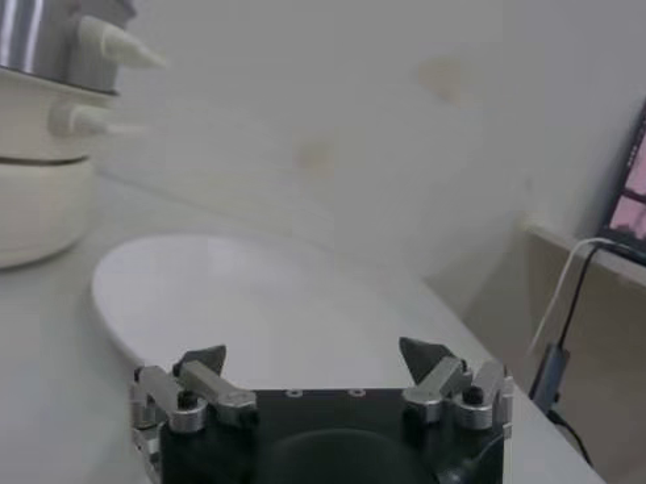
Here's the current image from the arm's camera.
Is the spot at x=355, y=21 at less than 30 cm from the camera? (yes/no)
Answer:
No
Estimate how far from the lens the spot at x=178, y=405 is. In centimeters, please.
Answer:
Around 14.1 cm
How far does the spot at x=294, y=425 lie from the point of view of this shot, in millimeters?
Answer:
Around 143 mm
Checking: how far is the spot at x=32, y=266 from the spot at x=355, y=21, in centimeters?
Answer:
Around 55.8 cm
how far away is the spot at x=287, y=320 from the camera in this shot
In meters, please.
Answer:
Around 0.412 m
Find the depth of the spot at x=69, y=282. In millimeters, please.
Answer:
Around 343 mm
